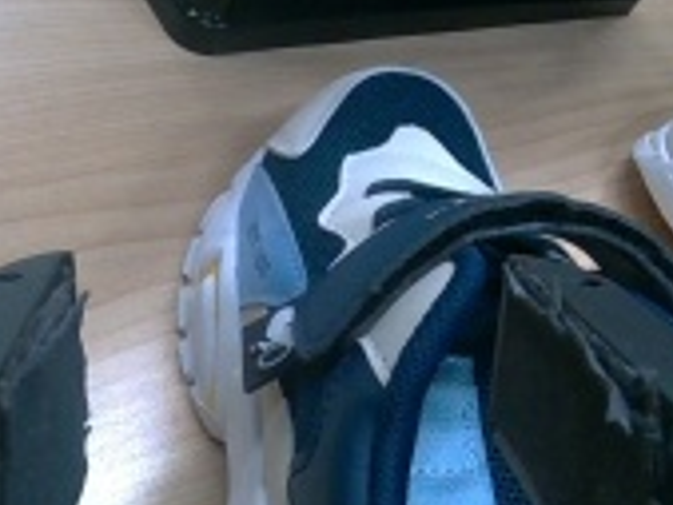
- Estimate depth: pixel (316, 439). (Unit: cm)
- 15.1 centimeters.
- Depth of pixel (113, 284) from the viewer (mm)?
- 232 millimeters.
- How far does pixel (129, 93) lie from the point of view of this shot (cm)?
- 27.9 centimeters.
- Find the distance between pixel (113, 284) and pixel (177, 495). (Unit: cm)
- 6.2 centimeters.
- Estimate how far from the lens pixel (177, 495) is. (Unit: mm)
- 203 millimeters.
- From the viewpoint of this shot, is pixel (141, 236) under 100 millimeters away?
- No.
